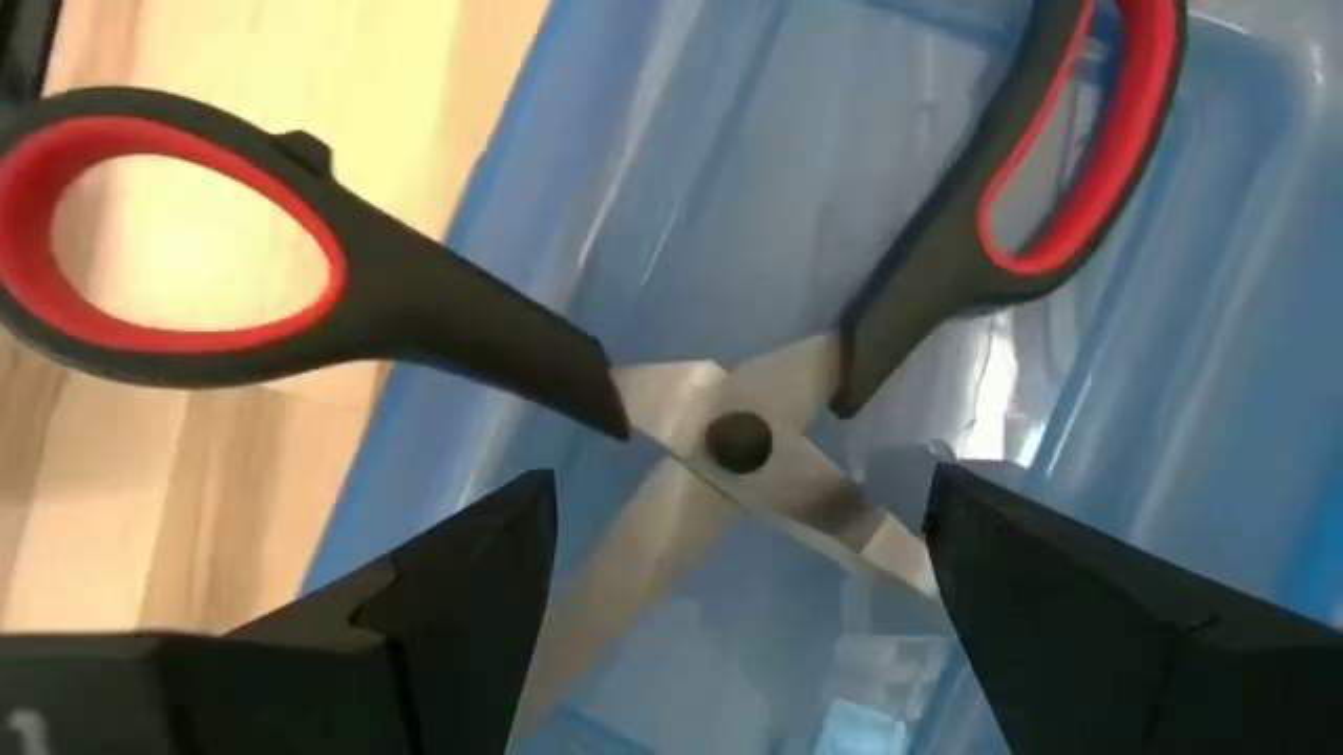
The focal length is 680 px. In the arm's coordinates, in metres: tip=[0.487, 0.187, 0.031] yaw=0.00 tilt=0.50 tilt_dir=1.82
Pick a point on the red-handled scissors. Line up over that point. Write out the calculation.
Red-handled scissors: pixel (733, 439)
Going straight down, the gripper lands at: (746, 496)
Gap right in the image ≈ -0.001 m
Gap up in the image ≈ 0.009 m
Image right, in the arm's axes = (cos(yaw), sin(yaw)) = (cos(0.00), sin(0.00)) = (1.000, 0.000)
Image up, in the arm's axes = (-sin(yaw), cos(yaw)) = (0.000, 1.000)
Move = gap right · image right + gap up · image up = -0.001 · (1.000, 0.000) + 0.009 · (0.000, 1.000) = (-0.001, 0.009) m
New position = tip + move = (0.487, 0.187) + (-0.001, 0.009) = (0.486, 0.196) m
Distance to move = √((-0.001)² + 0.009²) = 0.009 m
Lined up before moving (within 0.02 m)? 0.009 < 0.02, so yes
